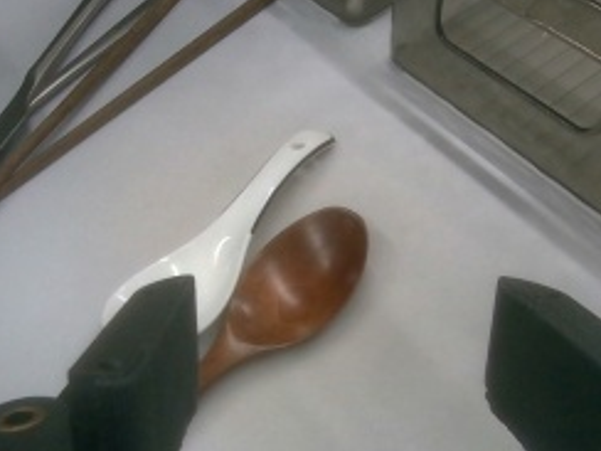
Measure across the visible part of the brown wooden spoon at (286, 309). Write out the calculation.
Real size ≈ 3.5 cm
Edge pixels: (246, 269), (311, 333)
Size in the image = sqrt((311 - 246)^2 + (333 - 269)^2) = 91 px
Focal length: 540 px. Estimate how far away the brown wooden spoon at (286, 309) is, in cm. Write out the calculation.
Depth = focal length * real size / size in the image = 540 * 3.5 / 91 = 20.8 cm
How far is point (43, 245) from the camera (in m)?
0.242
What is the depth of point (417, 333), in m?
0.202
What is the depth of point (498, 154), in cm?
23.9
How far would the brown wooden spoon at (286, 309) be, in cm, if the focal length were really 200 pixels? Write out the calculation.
Depth = focal length * real size / size in the image = 200 * 3.5 / 91 = 7.7 cm
